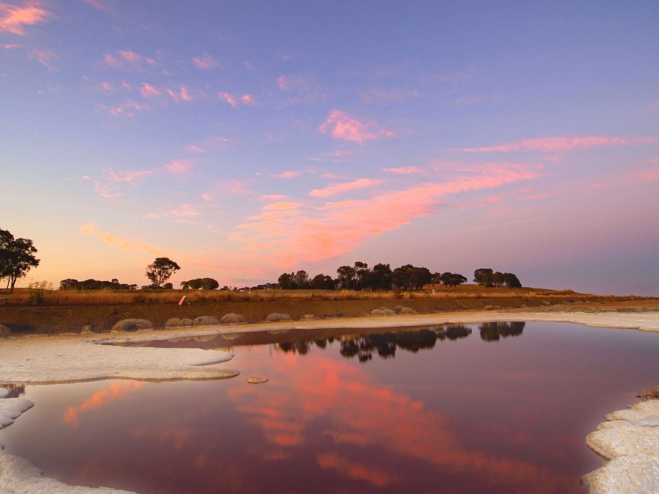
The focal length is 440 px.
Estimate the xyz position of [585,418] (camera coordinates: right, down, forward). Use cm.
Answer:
(630, 424, 1003)

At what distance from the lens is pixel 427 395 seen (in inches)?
518

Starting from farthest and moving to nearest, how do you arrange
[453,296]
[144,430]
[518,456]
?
[453,296]
[144,430]
[518,456]

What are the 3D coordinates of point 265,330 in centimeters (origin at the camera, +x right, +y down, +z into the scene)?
(-443, 635, 3318)

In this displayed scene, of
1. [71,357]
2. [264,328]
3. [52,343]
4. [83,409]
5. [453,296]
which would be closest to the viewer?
[83,409]

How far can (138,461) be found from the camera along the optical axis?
8.63 metres

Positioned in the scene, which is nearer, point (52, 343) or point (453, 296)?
point (52, 343)

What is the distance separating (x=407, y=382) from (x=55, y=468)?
403 inches

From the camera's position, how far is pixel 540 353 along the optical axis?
67.5 ft

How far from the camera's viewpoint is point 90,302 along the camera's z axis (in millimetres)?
37691

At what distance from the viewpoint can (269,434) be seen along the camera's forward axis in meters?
10.0

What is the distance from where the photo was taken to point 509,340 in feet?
86.9

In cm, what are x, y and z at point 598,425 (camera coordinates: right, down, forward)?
(622, 412, 937)

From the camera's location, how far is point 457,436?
9.32m

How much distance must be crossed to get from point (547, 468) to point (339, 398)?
22.5 ft

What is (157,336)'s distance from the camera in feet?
94.3

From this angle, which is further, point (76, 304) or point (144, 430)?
point (76, 304)

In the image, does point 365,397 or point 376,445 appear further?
point 365,397

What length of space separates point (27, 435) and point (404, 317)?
1418 inches

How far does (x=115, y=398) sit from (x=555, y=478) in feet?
39.6

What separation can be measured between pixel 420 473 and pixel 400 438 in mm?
1961

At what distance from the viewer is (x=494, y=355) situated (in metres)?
20.6

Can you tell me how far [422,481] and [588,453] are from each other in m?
3.50
